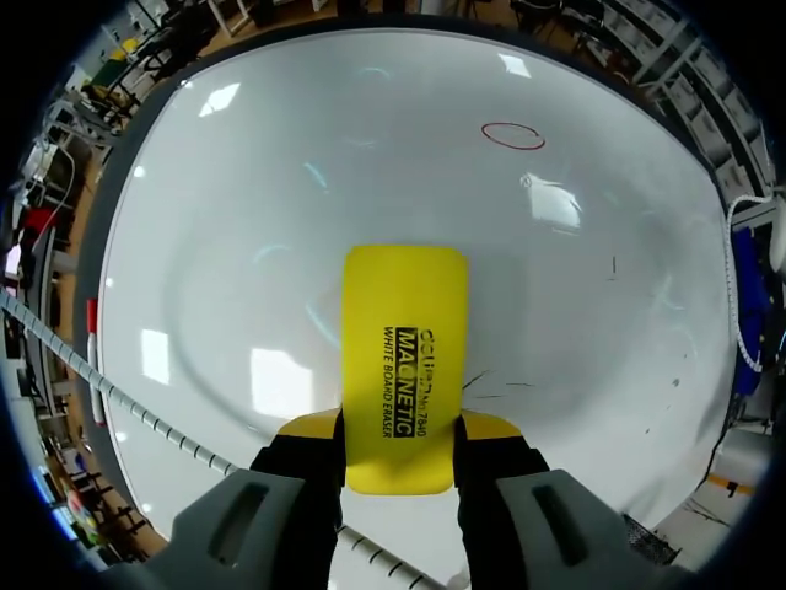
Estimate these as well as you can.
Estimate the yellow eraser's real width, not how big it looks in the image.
43mm
